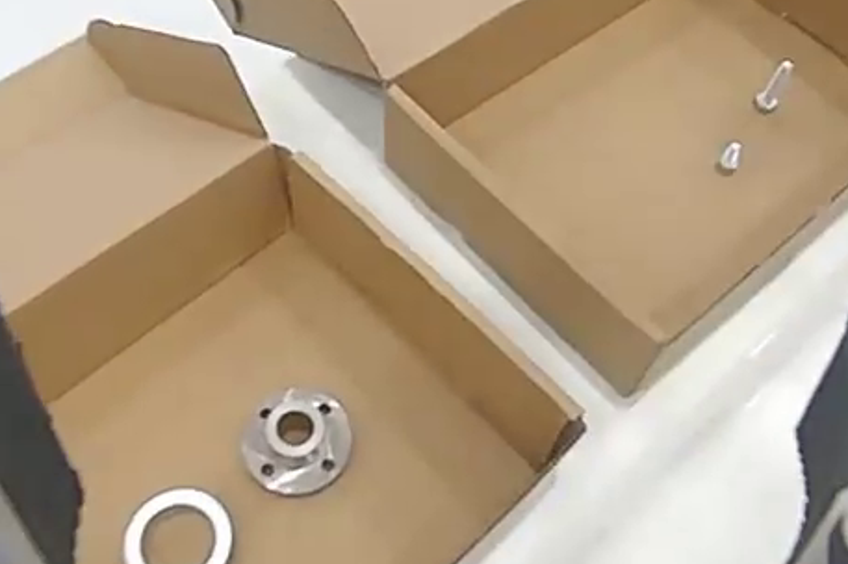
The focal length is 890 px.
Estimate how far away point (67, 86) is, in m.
0.638
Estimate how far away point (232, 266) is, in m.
0.512
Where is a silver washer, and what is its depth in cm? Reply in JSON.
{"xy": [295, 442], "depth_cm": 45.7}
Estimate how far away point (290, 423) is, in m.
0.454
